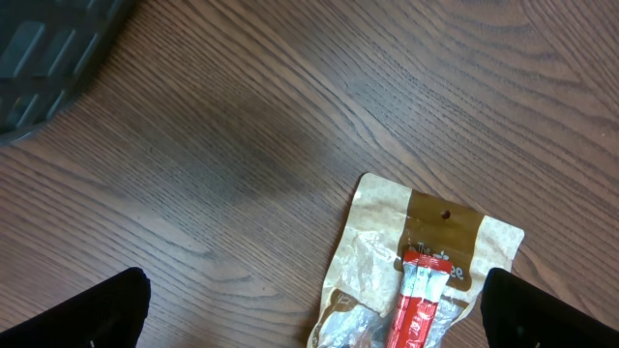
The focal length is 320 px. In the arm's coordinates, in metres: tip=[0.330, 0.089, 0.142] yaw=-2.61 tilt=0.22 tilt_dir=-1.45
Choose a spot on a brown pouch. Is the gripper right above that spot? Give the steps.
Brown pouch: at (400, 218)
Spot straight below the gripper: (292, 169)
Offset right in the image ~ 0.085 m
Offset up in the image ~ -0.039 m
Image right, in the arm's axes = (cos(yaw), sin(yaw)) = (cos(-2.61), sin(-2.61)) = (-0.862, -0.507)
Image up, in the arm's axes = (-sin(yaw), cos(yaw)) = (0.507, -0.862)
Move = offset right * image right + offset up * image up = 0.085 * (-0.862, -0.507) + (-0.039) * (0.507, -0.862) = (-0.093, -0.009) m
Goal = tip + move = (0.330, 0.089) + (-0.093, -0.009) = (0.237, 0.080) m
Length of the move = sqrt((-0.093)**2 + (-0.009)**2) = 0.093 m
Lined up (within 0.02 m)? 0.093 >= 0.02, so no
